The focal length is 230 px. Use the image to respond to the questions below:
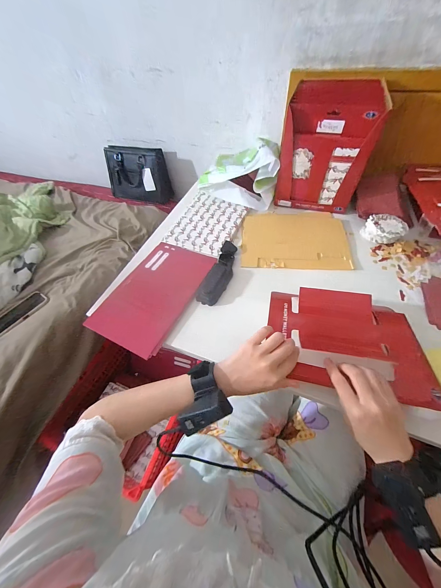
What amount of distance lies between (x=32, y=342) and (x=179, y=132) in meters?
0.879

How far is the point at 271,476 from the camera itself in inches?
15.75

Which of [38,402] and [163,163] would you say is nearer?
[38,402]

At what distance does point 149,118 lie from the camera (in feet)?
2.868

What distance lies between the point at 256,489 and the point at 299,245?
506 millimetres

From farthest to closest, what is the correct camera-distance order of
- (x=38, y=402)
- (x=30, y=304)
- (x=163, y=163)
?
(x=163, y=163) > (x=30, y=304) > (x=38, y=402)

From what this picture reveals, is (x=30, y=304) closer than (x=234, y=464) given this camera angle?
No

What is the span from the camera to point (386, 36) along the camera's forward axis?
0.540m

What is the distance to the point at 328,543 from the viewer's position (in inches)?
13.10

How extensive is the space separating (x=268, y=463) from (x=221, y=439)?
0.313 feet

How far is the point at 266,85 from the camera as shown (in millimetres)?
675

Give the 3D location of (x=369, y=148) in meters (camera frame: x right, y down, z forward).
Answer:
(0.334, -0.327, 0.505)

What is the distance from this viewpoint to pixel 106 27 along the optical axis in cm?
71.7

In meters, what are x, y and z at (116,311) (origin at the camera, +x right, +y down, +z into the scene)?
(-0.224, 0.038, 0.484)

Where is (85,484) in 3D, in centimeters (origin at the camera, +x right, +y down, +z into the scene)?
(-14.7, 20.7, 24.5)

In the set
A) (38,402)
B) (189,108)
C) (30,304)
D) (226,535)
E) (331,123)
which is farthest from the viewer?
(189,108)

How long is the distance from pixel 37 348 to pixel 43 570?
51.4cm

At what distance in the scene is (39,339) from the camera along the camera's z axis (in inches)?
22.64

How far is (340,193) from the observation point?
23.54 inches

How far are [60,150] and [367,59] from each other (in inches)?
53.34

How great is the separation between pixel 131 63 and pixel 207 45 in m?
0.280

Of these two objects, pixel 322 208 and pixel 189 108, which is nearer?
pixel 322 208

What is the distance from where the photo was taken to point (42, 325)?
1.943 ft
